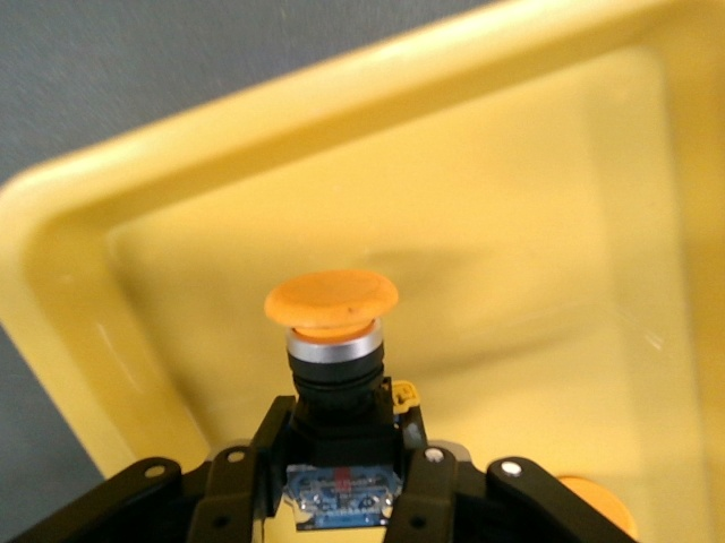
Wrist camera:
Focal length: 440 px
End to end, the yellow button at (x=329, y=306) spans about 4 centimeters.
The picture puts the yellow button at (x=329, y=306) at a depth of 12 centimeters.
The yellow tray at (x=514, y=158) sits 16 centimeters from the camera.
The yellow button at (x=329, y=306) lies at a distance from the yellow tray at (x=514, y=158) of about 9 centimeters.
